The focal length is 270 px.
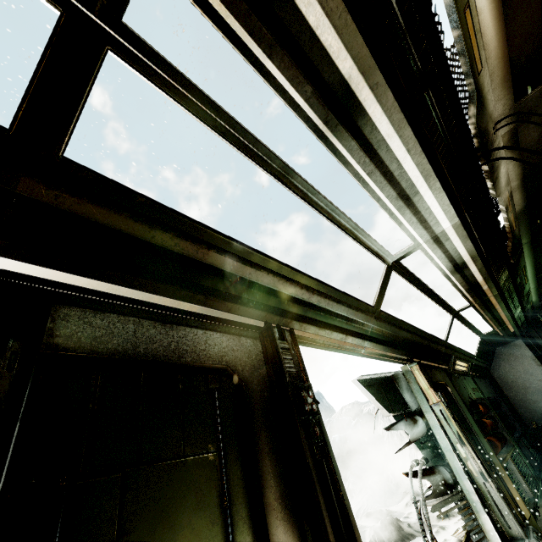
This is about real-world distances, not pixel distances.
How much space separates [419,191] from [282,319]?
1.87 meters

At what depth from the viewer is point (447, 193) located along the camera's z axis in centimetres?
282

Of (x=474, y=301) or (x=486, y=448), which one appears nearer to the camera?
(x=486, y=448)

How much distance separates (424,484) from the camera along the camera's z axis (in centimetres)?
1194

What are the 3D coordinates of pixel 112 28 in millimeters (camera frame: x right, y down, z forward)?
(-769, -1175, 1312)

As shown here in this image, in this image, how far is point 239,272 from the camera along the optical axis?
206 centimetres

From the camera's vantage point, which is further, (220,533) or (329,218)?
(329,218)

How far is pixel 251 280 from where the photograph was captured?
2146 millimetres

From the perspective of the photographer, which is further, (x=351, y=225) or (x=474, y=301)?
(x=474, y=301)

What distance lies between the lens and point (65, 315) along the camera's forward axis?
132 cm

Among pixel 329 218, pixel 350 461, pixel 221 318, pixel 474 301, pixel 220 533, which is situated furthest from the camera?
pixel 350 461

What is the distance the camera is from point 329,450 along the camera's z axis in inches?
71.3

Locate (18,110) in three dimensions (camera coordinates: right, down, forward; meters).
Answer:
(-1.09, -0.69, 1.17)

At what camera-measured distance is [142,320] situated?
1.59 m

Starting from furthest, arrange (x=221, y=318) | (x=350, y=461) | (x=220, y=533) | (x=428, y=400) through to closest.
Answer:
(x=350, y=461), (x=428, y=400), (x=221, y=318), (x=220, y=533)

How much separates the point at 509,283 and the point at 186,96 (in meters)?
7.33

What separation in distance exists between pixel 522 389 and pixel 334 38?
1346cm

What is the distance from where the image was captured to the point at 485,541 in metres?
3.86

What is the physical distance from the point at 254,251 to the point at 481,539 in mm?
5282

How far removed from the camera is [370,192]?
2.56 meters

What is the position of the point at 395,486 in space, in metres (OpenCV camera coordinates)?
(6.01, 10.37, 13.04)

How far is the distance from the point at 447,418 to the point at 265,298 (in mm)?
3835

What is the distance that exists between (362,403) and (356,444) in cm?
639
